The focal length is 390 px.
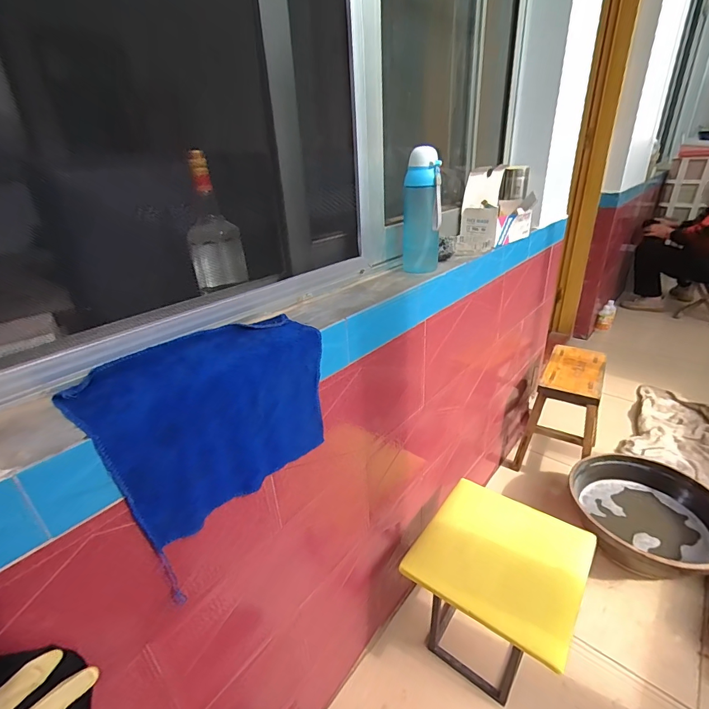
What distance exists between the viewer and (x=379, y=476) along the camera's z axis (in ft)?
2.52

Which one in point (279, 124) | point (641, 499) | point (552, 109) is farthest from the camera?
point (641, 499)

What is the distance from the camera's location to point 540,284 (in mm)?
1262

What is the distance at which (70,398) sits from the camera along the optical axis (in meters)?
0.39

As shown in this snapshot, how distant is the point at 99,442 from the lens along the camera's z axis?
34.9cm

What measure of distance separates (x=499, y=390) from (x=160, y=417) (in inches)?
41.17

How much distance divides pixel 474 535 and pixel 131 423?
26.79 inches

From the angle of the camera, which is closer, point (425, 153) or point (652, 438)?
point (425, 153)

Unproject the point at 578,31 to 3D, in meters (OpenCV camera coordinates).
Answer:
(0.553, -0.796, 0.960)

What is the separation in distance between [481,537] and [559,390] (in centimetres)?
60.2

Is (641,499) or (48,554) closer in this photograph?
(48,554)

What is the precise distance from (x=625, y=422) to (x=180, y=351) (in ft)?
5.79

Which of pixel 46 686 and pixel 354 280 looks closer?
pixel 46 686

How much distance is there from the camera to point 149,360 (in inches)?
17.81

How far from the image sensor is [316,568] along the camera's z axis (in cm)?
67.6

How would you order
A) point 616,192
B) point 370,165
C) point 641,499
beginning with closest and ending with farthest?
point 370,165, point 641,499, point 616,192

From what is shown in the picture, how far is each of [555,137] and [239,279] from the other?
95.3 cm

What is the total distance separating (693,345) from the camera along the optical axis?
216.6 centimetres

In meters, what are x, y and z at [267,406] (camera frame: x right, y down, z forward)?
(-0.108, 0.064, 0.485)

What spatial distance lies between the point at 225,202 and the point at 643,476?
1.32m

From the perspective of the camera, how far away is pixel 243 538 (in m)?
0.52

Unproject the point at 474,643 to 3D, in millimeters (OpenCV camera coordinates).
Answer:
(273, 660, 889)

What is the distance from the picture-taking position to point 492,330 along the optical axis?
3.389 feet
